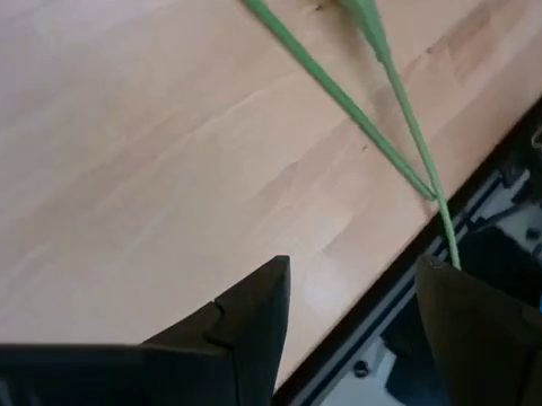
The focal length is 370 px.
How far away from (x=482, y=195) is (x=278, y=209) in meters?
0.163

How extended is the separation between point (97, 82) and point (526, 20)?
0.961 ft

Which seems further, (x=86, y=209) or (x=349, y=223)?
(x=349, y=223)

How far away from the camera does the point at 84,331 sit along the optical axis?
0.143 m

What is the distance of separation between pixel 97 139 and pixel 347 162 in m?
0.116

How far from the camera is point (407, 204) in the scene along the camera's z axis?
0.222 m

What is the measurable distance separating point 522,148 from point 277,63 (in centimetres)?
20.4

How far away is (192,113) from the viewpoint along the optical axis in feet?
0.484

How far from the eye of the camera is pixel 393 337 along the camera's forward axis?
23.5 centimetres

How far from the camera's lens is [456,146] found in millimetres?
236

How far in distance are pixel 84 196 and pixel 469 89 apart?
0.762ft

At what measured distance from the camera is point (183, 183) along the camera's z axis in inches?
5.94

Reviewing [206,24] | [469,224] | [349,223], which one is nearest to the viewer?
[206,24]

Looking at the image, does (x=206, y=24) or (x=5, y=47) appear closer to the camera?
(x=5, y=47)

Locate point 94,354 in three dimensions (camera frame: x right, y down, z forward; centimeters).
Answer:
(-1.7, 1.5, 3.8)

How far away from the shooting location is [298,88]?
0.169 meters

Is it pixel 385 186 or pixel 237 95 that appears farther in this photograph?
pixel 385 186

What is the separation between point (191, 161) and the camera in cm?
15.1

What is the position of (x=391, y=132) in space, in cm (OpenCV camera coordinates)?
(6.9, -4.0, 20.3)

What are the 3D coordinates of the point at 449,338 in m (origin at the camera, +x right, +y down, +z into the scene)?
(0.040, 0.030, 0.077)

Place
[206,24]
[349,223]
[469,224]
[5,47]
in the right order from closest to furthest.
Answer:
[5,47], [206,24], [349,223], [469,224]

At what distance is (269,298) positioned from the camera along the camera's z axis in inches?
3.08

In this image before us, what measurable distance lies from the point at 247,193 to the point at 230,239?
0.072 ft
